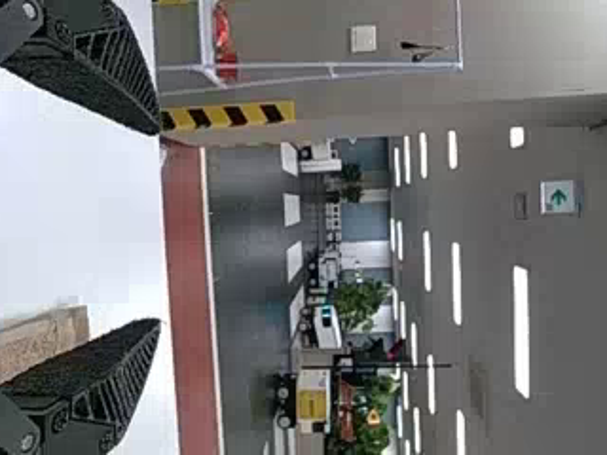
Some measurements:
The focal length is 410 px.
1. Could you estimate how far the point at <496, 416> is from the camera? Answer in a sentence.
Its depth is about 15.7 ft.
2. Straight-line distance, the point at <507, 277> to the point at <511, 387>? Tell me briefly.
roughly 3.9 ft
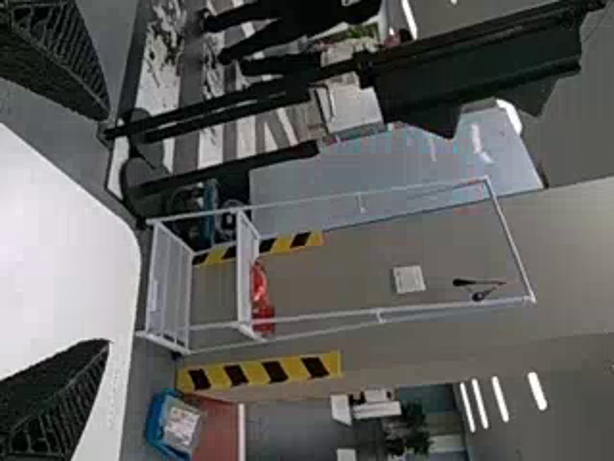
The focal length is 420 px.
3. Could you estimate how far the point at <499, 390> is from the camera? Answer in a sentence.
Its depth is about 25.0 ft.
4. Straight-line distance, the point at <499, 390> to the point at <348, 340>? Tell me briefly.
roughly 22.9 ft
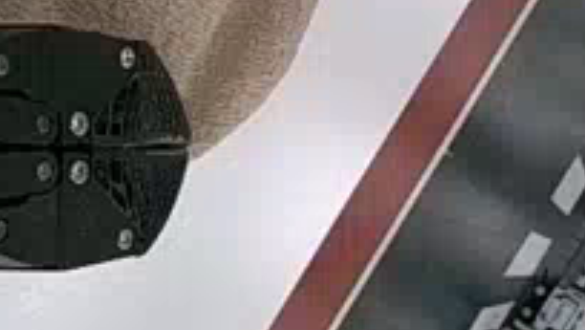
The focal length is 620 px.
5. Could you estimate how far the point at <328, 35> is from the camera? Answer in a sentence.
Its depth is about 1.1 ft.
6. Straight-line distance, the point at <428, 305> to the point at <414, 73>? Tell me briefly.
roughly 13.9 ft
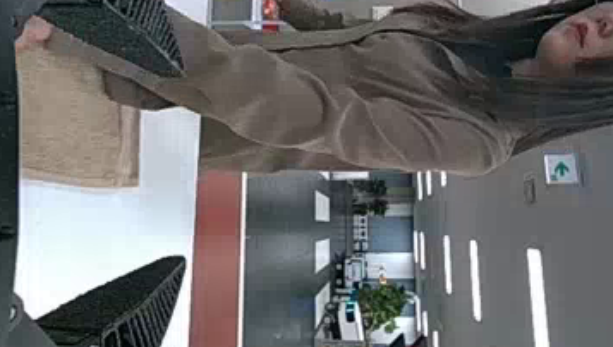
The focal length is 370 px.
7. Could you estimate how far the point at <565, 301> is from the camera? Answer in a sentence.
Its depth is about 10.1 ft.
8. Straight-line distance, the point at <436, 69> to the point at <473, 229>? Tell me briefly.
roughly 20.6 ft
